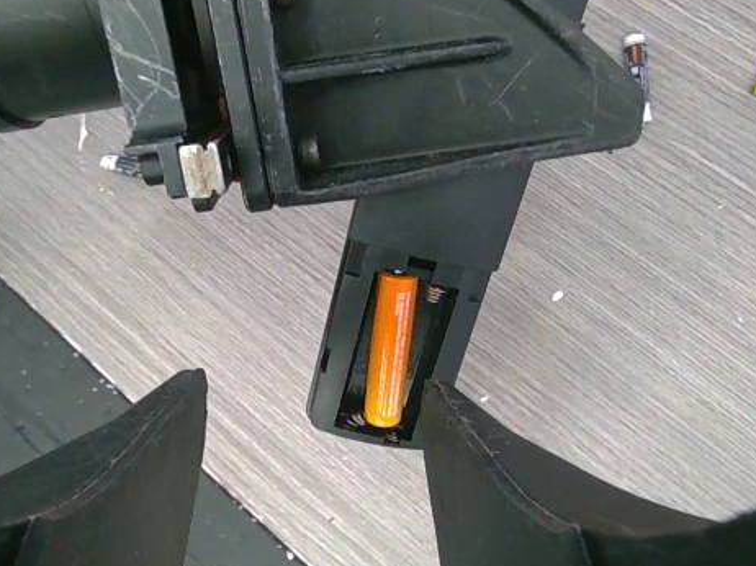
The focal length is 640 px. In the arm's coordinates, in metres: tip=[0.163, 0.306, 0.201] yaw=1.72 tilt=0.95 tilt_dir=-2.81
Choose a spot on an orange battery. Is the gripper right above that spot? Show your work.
Orange battery: at (395, 298)
Where the gripper would land: (332, 387)
Gap right in the image: about 0.018 m
Gap up in the image: about 0.023 m
Image right, in the arm's axes = (cos(yaw), sin(yaw)) = (cos(1.72), sin(1.72)) = (-0.149, 0.989)
Image up, in the arm's axes = (-sin(yaw), cos(yaw)) = (-0.989, -0.149)
Move = gap right * image right + gap up * image up = 0.018 * (-0.149, 0.989) + 0.023 * (-0.989, -0.149) = (-0.025, 0.014) m
Goal = tip + move = (0.163, 0.306) + (-0.025, 0.014) = (0.138, 0.320) m
Length of the move = sqrt((-0.025)^2 + 0.014^2) = 0.029 m
Lined up (within 0.02 m)? 0.029 >= 0.02, so no
